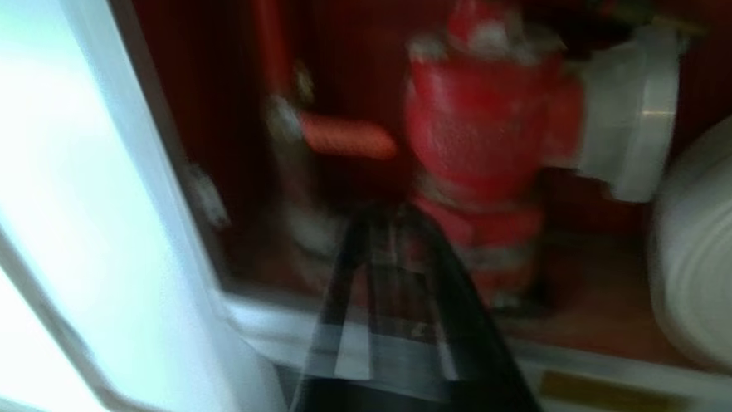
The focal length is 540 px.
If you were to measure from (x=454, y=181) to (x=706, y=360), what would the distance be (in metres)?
0.208

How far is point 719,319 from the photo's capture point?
0.342 m

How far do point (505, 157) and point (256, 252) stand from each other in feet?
0.814

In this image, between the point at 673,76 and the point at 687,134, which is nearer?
the point at 673,76

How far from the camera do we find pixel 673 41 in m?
0.290

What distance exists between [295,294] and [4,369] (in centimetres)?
128.7

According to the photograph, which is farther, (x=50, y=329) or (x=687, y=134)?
(x=50, y=329)

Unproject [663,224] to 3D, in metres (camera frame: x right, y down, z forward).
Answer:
(0.194, 0.013, 0.354)

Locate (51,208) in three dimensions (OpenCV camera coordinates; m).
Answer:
(-0.506, 0.005, 0.847)

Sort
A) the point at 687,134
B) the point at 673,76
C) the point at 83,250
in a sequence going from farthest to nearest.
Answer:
the point at 83,250, the point at 687,134, the point at 673,76

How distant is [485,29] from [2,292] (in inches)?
43.66

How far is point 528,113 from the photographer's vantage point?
31.8 cm

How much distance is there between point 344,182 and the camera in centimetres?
49.6

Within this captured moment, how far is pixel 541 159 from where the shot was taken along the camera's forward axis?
1.116 ft

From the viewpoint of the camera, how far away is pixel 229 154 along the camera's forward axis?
43.7 centimetres

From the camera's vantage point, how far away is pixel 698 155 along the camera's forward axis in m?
0.362

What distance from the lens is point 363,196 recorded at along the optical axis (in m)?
0.510
